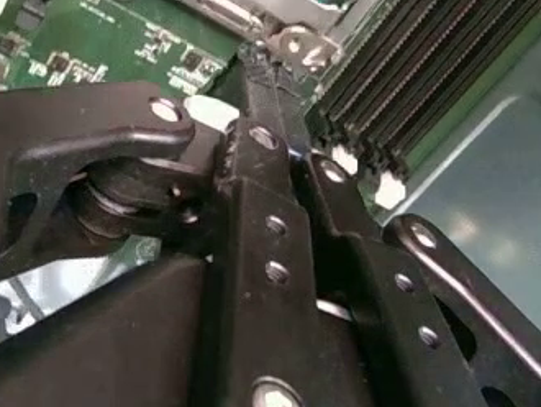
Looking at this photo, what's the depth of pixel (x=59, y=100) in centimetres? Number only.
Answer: 9.7
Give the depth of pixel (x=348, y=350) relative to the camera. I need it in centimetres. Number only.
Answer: 8.9
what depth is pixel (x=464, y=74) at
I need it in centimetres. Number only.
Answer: 20.7
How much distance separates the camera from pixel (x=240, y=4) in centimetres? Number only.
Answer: 18.0
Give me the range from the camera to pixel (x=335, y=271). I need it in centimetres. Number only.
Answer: 10.4
